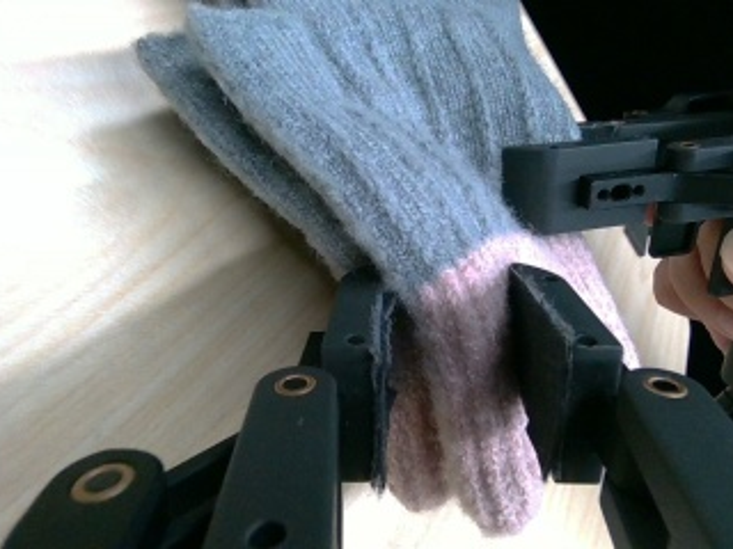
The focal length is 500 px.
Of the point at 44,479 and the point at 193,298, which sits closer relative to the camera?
the point at 44,479

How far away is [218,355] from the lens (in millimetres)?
111

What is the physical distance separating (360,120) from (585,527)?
0.17m

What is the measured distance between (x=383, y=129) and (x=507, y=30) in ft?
0.24

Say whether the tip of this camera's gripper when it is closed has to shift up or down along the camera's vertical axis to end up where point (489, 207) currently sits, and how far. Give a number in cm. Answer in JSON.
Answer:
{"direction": "up", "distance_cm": 2.2}

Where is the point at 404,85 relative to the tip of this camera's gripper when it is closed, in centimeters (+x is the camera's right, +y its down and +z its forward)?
(-0.9, -5.4, 0.9)

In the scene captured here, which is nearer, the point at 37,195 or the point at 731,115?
the point at 37,195

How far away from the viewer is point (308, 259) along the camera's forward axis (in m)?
0.13

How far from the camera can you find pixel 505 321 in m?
0.09

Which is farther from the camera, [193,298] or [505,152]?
[505,152]

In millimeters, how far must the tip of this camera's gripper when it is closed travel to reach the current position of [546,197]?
43

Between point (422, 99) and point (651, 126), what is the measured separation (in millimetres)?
76

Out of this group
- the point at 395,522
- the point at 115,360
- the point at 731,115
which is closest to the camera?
the point at 115,360

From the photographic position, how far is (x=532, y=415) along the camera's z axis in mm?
86

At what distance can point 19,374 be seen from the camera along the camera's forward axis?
0.09m

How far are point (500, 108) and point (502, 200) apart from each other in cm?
2.6

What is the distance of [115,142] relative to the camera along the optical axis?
0.364 feet

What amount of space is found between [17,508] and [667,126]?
18.4cm

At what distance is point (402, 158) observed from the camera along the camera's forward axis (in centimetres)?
9.5

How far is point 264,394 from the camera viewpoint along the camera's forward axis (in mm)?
67

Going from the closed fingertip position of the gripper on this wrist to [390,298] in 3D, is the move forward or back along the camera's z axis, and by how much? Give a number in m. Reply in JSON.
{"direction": "back", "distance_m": 0.023}

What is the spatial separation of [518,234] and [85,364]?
0.10 metres

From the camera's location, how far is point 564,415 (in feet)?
0.23

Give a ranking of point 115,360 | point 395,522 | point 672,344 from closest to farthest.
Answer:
point 115,360, point 395,522, point 672,344

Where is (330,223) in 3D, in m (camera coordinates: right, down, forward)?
(-0.006, -0.010, 0.094)

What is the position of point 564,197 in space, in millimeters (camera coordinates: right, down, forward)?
(53, -20, 128)

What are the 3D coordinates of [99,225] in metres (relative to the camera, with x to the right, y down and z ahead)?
(-0.053, -0.010, 0.104)
